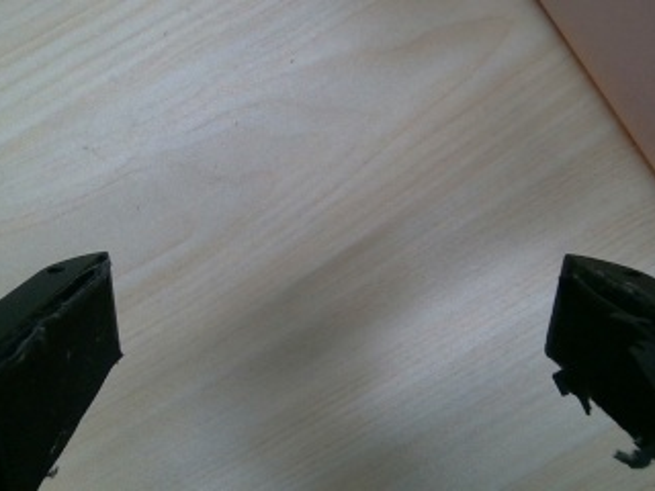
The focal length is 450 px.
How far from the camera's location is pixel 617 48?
0.453ft

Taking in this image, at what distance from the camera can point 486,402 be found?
15.0 centimetres

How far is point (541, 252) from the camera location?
153 millimetres

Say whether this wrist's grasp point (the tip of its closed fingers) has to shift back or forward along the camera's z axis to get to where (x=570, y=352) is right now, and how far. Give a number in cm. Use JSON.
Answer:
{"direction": "back", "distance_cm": 2.6}

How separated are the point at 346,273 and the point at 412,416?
0.170 feet

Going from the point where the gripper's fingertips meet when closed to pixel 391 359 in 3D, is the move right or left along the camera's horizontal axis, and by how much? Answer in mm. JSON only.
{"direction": "right", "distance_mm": 21}

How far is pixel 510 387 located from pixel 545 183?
6.9 centimetres

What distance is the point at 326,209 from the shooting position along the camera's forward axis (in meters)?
0.149

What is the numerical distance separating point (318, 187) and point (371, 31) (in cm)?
5.6

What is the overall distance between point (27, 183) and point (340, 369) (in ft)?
0.406

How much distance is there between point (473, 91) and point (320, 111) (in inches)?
2.04

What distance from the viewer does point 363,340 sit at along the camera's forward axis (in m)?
0.149

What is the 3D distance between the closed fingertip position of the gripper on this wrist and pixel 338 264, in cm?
3.5

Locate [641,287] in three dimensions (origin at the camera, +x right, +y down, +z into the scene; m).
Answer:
(0.052, 0.007, 0.078)

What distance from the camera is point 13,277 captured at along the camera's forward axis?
0.468 feet

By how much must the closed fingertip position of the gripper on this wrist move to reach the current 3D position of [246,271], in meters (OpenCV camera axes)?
(-0.027, 0.001, 0.033)

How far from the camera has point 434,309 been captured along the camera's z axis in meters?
0.150

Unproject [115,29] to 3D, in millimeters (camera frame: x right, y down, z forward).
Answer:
(-73, -74, 146)

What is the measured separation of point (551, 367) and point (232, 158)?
12.6 centimetres

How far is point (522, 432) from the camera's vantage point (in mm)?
151

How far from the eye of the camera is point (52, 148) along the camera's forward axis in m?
0.144

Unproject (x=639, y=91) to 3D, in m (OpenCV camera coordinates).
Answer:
(0.093, -0.046, 0.140)
